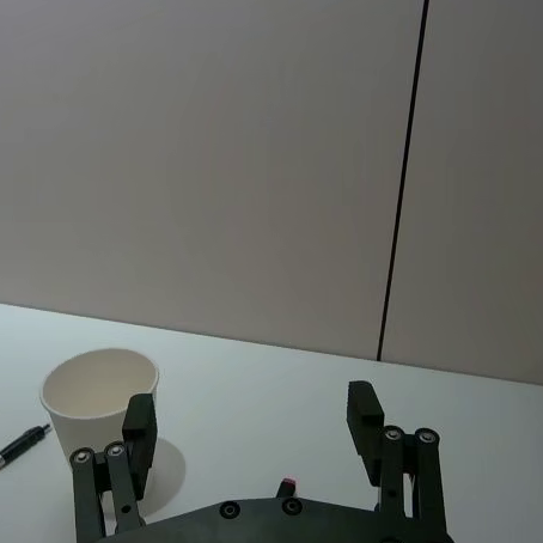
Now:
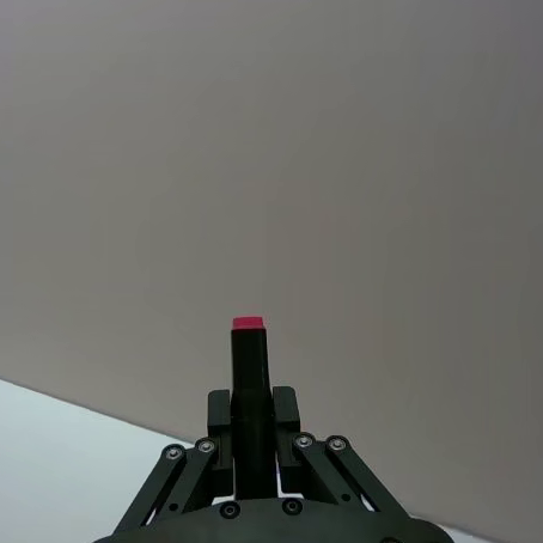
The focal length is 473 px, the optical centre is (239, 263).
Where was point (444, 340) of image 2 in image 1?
[300, 217]
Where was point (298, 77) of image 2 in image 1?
[190, 34]
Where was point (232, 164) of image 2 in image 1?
[147, 100]
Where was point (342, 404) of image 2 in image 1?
[238, 274]
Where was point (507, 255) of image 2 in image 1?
[332, 154]
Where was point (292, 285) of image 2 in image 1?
[197, 188]
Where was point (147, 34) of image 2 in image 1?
out of view
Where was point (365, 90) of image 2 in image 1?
[236, 44]
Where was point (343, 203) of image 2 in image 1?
[228, 125]
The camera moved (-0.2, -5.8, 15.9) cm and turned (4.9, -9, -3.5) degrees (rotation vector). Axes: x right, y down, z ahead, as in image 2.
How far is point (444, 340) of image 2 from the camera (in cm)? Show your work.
Match in image 1: (300, 217)
Lens distortion: small
Without the rotation = (300, 217) rotated by (-4.9, 9, 3.5) degrees = (379, 263)
Disparity in y = 263 - 340 = -77 px
Pixels from centre = 263 - 263 = 0 px
Depth = (focal length · move down - pixels from centre · move ahead) / disparity = (473 · (-5.8) - 0 · 15.9) / (-77) = (-2743.4 - 0) / (-77) = -2743.4 / (-77) = 35.6 cm
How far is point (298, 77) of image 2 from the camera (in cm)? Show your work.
Match in image 1: (190, 34)
Lens distortion: small
Without the rotation = (190, 34) rotated by (-4.9, 9, 3.5) degrees = (277, 82)
Disparity in x = 277 - 298 = -21 px
Pixels from centre = 277 - 239 = 38 px
Depth = (focal length · move right - pixels from centre · move ahead) / disparity = (473 · (-0.2) - 38 · 15.9) / (-21) = (-94.6 - 604.2) / (-21) = -698.8 / (-21) = 33.3 cm
